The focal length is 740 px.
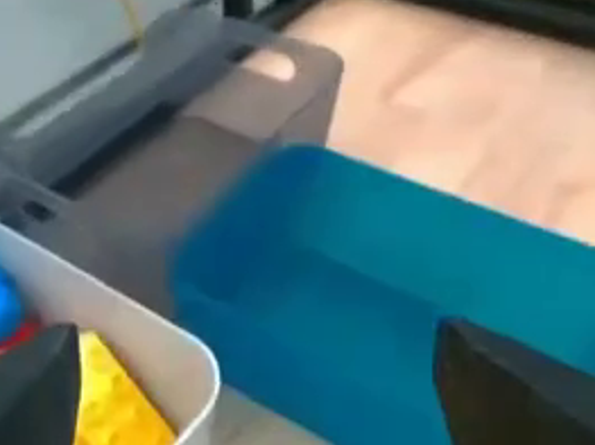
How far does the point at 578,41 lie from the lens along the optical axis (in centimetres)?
63.1

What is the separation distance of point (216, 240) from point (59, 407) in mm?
276

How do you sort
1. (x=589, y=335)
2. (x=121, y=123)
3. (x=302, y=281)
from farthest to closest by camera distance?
(x=121, y=123) > (x=302, y=281) > (x=589, y=335)

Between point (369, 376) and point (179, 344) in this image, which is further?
point (369, 376)

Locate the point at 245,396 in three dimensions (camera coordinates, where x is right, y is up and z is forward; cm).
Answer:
(-2.7, -8.5, 35.9)

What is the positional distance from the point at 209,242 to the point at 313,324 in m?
0.077

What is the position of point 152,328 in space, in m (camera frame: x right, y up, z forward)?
(-0.059, -0.043, 0.292)

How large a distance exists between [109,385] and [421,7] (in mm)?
498

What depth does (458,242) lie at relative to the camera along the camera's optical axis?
389 millimetres

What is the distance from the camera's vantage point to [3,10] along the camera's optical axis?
247.3cm

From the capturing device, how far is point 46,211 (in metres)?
0.350

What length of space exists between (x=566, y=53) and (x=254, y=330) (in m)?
0.430

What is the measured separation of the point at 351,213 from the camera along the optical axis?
416 millimetres

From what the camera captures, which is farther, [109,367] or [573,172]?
[573,172]

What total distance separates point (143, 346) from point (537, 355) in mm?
227

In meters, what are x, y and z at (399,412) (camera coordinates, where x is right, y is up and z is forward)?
(0.038, -0.075, 0.297)

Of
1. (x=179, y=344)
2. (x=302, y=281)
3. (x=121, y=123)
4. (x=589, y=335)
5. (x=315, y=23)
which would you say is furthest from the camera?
(x=315, y=23)

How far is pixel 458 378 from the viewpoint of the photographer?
4.05 inches

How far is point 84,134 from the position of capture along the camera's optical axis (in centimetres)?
45.2

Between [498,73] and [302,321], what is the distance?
1.000 feet

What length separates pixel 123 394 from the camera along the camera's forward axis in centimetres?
29.8

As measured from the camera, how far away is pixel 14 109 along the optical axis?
201.6cm

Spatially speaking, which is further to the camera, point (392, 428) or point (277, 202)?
point (277, 202)
